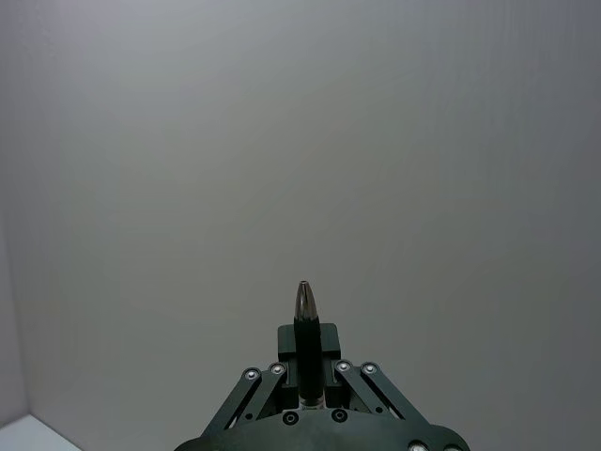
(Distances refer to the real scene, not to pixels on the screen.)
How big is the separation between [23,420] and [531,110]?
2.986 ft

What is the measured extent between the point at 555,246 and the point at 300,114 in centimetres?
20.9

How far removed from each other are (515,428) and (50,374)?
0.751m

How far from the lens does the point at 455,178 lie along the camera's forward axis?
0.833ft

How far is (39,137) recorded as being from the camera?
57.0 cm

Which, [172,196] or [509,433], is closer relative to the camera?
[509,433]

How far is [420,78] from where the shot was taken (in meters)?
0.255

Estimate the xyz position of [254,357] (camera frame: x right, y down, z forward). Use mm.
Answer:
(-49, 140, 393)

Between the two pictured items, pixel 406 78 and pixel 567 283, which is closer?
pixel 567 283

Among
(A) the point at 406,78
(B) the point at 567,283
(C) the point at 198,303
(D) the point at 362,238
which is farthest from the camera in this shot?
(C) the point at 198,303

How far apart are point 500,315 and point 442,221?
7.6 centimetres

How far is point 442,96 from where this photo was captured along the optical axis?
0.249 m

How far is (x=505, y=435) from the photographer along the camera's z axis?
0.268 metres

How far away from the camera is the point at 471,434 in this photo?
11.06 inches

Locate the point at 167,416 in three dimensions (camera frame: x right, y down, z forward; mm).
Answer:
(-179, 258, 496)

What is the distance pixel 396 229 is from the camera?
285mm

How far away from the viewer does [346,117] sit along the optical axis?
0.289 metres

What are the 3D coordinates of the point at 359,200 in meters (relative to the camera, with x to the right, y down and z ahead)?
(0.048, -0.020, 0.297)

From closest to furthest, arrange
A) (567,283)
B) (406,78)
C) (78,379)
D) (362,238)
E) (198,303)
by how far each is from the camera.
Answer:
(567,283) → (406,78) → (362,238) → (198,303) → (78,379)

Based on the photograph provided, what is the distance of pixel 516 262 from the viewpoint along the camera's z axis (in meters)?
0.243

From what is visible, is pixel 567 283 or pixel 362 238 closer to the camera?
pixel 567 283

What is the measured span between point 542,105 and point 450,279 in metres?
0.127

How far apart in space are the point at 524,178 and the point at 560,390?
0.472 feet
